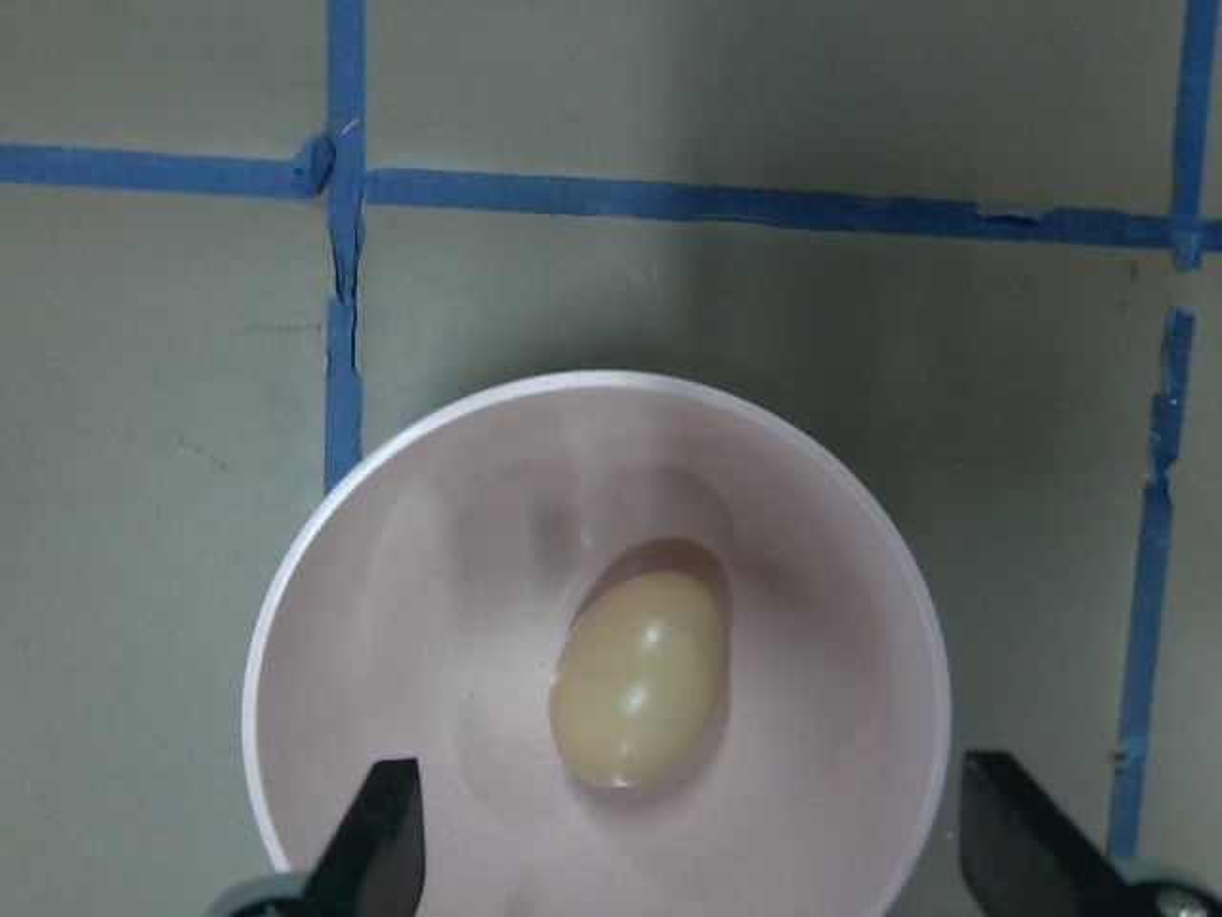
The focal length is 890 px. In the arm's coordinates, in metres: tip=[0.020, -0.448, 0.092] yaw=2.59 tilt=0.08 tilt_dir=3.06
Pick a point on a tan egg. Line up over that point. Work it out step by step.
Tan egg: pixel (638, 692)
Spot straight below the gripper: (650, 674)
Error right in the image: about -0.003 m
Error up in the image: about -0.004 m
Image right, in the arm's axes = (cos(yaw), sin(yaw)) = (cos(2.59), sin(2.59)) = (-0.852, 0.524)
Image up, in the arm's axes = (-sin(yaw), cos(yaw)) = (-0.524, -0.852)
Move = error right * image right + error up * image up = -0.003 * (-0.852, 0.524) + (-0.004) * (-0.524, -0.852) = (0.005, 0.002) m
Target = tip + move = (0.020, -0.448) + (0.005, 0.002) = (0.025, -0.446) m
Length of the move = sqrt(0.005^2 + 0.002^2) = 0.005 m
Lined up before the move (within 0.02 m)? 0.005 < 0.02, so yes
